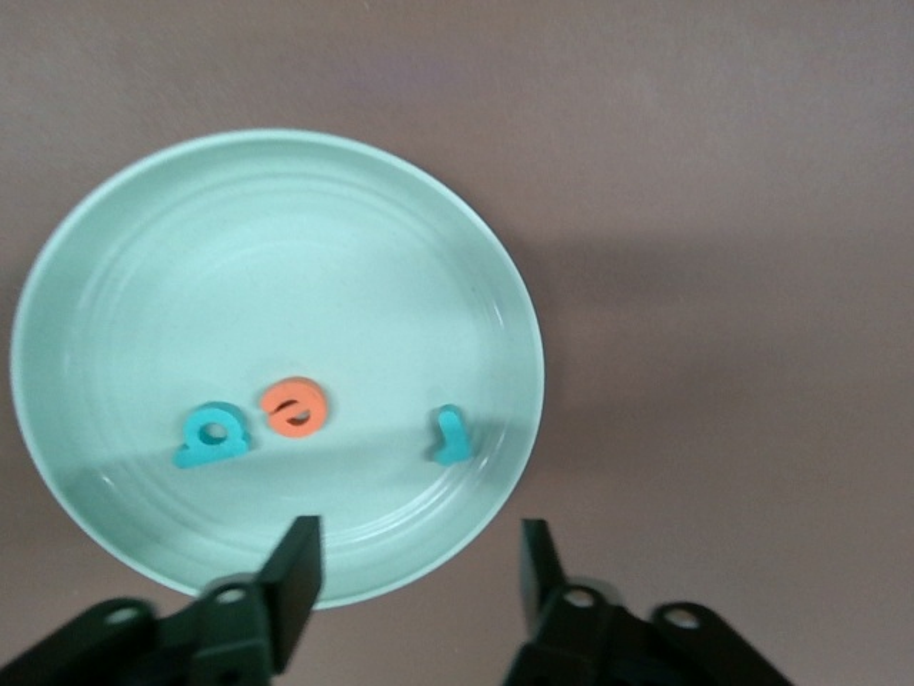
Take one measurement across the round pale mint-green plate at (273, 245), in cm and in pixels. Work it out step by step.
Real span ≈ 19.5 cm
Edges: (12, 337), (543, 396)
Apparent span = √((543 - 12)² + (396 - 337)²) = 534 px
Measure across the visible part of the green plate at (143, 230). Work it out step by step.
Real span ≈ 19.5 cm
Edges: (12, 337), (543, 396)
Apparent span = √((543 - 12)² + (396 - 337)²) = 534 px
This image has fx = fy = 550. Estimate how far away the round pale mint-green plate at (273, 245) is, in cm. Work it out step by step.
Depth = focal length × real span / apparent span = 550 × 19.5 / 534 = 20.1 cm
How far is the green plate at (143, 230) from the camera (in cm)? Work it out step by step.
Depth = focal length × real span / apparent span = 550 × 19.5 / 534 = 20.1 cm
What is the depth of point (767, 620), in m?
0.319
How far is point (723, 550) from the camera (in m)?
0.300
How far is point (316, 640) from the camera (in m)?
0.277
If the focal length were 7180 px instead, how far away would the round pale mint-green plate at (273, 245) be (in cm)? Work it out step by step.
Depth = focal length × real span / apparent span = 7180 × 19.5 / 534 = 262.2 cm
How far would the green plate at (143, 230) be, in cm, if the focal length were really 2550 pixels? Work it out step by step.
Depth = focal length × real span / apparent span = 2550 × 19.5 / 534 = 93.1 cm
